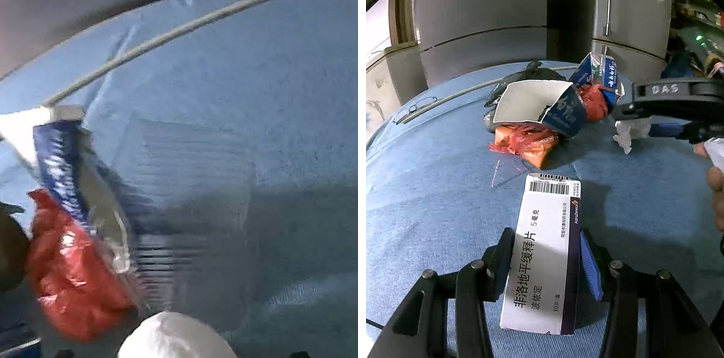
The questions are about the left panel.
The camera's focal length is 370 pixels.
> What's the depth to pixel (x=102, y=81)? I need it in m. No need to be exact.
0.38 m.
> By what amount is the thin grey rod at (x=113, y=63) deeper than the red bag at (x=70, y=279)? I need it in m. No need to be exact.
Depth difference is 0.26 m.
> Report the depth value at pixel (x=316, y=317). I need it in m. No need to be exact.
Depth: 0.13 m.
